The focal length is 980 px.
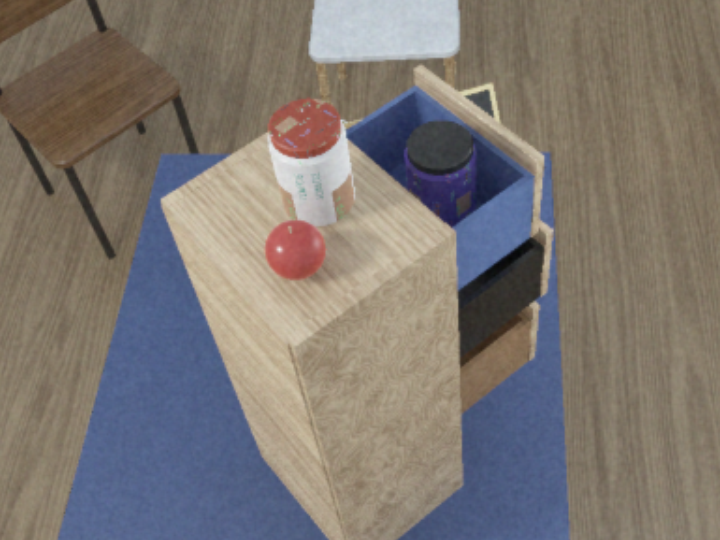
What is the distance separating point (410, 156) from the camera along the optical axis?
3.793 feet

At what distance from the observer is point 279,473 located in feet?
5.232

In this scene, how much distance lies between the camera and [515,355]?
1.462 m

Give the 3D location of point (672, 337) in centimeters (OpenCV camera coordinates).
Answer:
(85.4, 18.3, 273.0)

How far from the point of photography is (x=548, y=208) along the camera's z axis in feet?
6.237

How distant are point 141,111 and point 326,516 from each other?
1.676m

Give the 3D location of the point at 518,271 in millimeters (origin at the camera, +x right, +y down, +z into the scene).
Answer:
(206, 2, 1286)

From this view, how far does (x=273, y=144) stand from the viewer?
3.253ft

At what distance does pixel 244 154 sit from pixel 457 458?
61.5cm

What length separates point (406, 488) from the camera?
1.440 m

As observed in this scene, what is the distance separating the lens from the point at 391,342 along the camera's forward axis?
1.120 metres

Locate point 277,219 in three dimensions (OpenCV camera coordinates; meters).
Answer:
(-0.091, -0.056, 1.087)

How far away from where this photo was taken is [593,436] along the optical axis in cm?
258.3

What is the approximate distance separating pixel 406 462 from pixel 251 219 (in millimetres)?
469

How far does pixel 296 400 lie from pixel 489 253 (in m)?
0.294

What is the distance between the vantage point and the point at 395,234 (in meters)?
1.060

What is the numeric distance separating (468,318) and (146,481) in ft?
2.245
